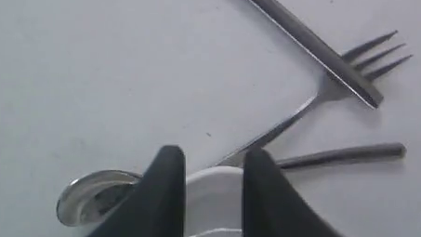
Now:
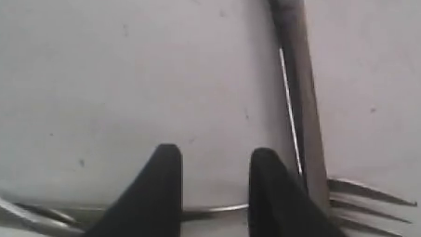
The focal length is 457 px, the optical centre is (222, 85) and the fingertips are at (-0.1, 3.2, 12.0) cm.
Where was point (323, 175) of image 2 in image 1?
[335, 56]
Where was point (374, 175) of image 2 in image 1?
[364, 29]
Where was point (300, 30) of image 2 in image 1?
out of view
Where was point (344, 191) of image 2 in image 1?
[356, 56]
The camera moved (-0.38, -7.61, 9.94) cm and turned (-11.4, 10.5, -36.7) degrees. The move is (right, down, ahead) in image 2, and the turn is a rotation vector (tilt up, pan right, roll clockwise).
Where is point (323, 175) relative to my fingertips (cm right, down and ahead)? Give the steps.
In image 1: (335, 56)
Lens distortion: small
Without the rotation = (335, 56) rotated by (11.4, -10.5, 36.7) degrees = (279, 18)
Shift in y = 18 - 175 = -157 px
Pixels from centre = 18 - 85 = -67 px
Depth = (focal length * move down - pixels from centre * move ahead) / shift = (457 * (-7.61) - (-67) * 9.94) / (-157) = (-3477.77 - (-665.98)) / (-157) = -2811.79 / (-157) = 17.9 cm
Right of the camera = (x - centre x) * depth / focal length = (323 - 222) * 17.9 / 457 = 4.0 cm
Down from the camera = (y - centre y) * depth / focal length = (175 - 85) * 17.9 / 457 = 3.5 cm
From the fingertips = (right, down, depth) - fingertips = (4.0, 3.5, 17.9) - (-0.1, 3.2, 12.0) = (4.1, 0.3, 5.9) cm
Would the fingertips close on that exact spot? no
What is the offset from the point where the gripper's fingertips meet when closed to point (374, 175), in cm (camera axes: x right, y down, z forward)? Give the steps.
In image 1: (364, 29)
Lens distortion: small
Without the rotation = (364, 29) rotated by (11.4, -10.5, 36.7) degrees = (317, 14)
Shift in y = 14 - 175 = -161 px
Pixels from centre = 14 - 85 = -71 px
Depth = (focal length * move down - pixels from centre * move ahead) / shift = (457 * (-7.61) - (-71) * 9.94) / (-161) = (-3477.77 - (-705.74)) / (-161) = -2772.03 / (-161) = 17.2 cm
Right of the camera = (x - centre x) * depth / focal length = (374 - 222) * 17.2 / 457 = 5.7 cm
Down from the camera = (y - centre y) * depth / focal length = (175 - 85) * 17.2 / 457 = 3.4 cm
From the fingertips = (right, down, depth) - fingertips = (5.7, 3.4, 17.2) - (-0.1, 3.2, 12.0) = (5.8, 0.2, 5.2) cm
Would the fingertips close on that exact spot? no
